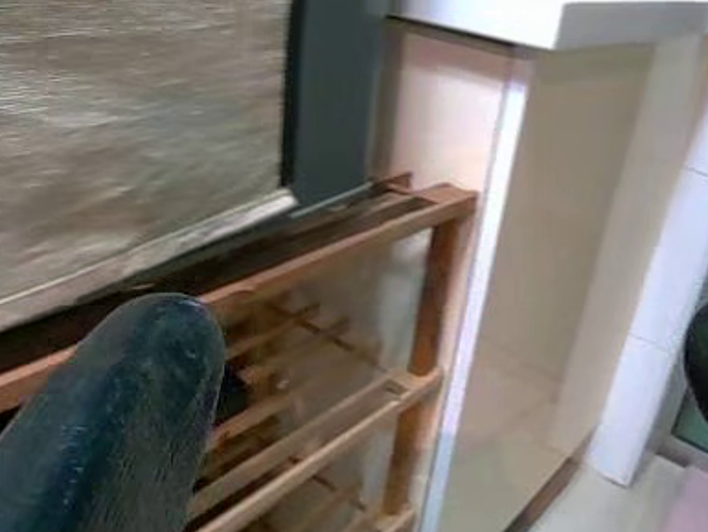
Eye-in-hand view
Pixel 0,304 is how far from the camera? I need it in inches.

13.0 in.

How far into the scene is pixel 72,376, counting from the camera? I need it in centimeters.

That's 7.6 cm.

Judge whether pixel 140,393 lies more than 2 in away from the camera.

Yes

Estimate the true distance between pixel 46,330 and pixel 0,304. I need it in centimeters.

~4.5 cm

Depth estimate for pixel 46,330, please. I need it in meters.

Maybe 0.373 m.

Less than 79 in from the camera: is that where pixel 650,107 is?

Yes

